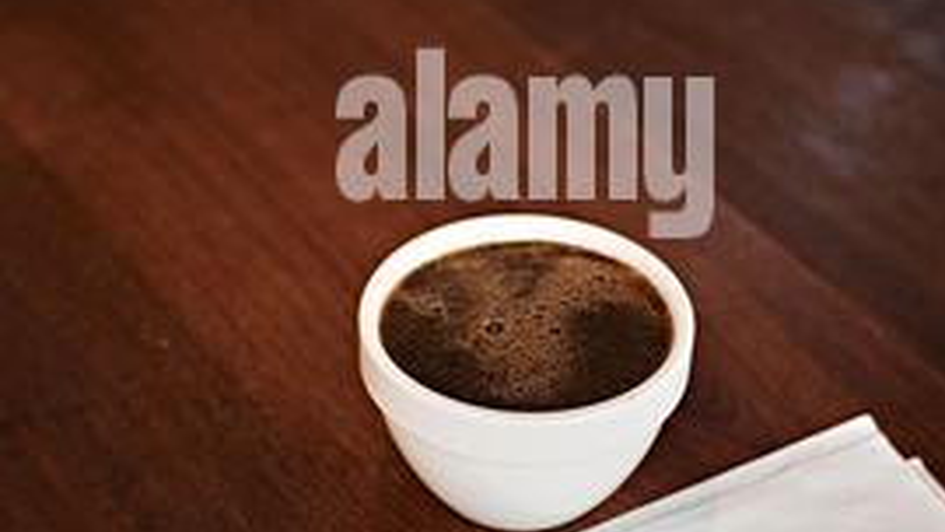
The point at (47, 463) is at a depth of 114.9 cm.
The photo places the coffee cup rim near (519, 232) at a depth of 114.8 cm.
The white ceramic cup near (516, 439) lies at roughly 107.5 cm from the camera.
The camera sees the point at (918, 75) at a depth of 134.2 cm.
